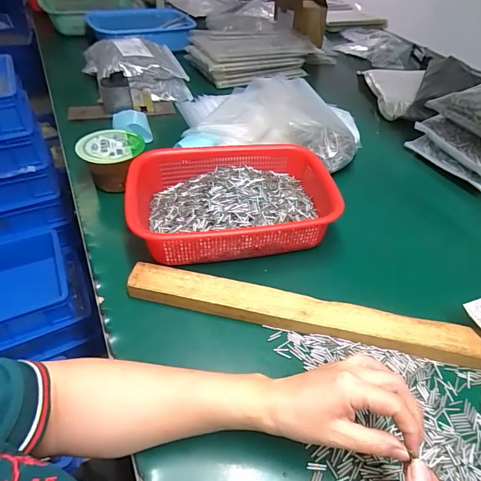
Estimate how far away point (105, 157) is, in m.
0.56
